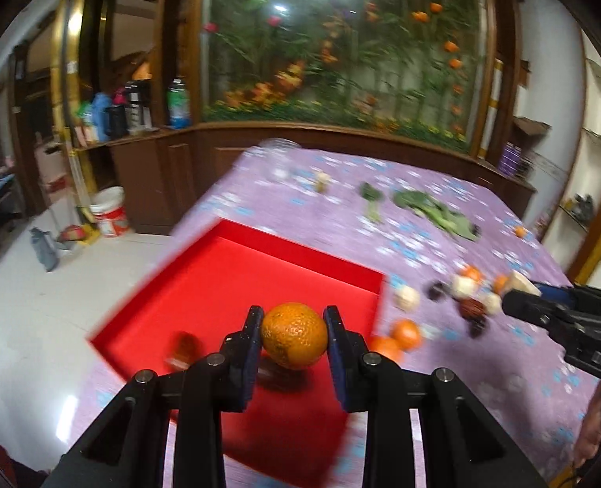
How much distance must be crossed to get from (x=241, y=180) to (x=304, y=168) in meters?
0.179

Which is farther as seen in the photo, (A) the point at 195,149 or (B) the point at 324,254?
(A) the point at 195,149

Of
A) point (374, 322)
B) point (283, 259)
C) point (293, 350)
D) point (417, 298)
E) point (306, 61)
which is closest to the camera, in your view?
point (293, 350)

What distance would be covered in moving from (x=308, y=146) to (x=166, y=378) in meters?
1.379

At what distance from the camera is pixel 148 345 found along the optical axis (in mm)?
190

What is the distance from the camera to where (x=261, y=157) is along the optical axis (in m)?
0.637

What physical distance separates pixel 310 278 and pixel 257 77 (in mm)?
1319

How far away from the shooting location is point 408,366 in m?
0.208

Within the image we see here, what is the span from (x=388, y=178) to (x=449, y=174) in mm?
1061

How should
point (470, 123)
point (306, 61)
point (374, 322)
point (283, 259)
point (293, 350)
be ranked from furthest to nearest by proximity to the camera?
1. point (470, 123)
2. point (306, 61)
3. point (283, 259)
4. point (374, 322)
5. point (293, 350)

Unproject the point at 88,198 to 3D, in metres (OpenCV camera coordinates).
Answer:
(-1.707, -0.383, 1.369)

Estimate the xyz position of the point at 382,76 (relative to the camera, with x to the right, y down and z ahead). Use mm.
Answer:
(482, -971, 1102)

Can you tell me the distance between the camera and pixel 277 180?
531mm

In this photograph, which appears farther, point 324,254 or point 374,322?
point 324,254

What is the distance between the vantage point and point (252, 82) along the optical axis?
1.147 m

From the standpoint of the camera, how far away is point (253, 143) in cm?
130.5

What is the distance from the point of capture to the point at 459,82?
1.026 m

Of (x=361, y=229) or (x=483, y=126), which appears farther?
(x=483, y=126)

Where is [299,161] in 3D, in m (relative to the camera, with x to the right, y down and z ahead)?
(-0.002, -0.229, 0.645)

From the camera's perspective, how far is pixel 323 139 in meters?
1.272

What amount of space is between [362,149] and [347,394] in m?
1.402

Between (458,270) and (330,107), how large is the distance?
1.238 meters

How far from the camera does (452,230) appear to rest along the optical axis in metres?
0.420
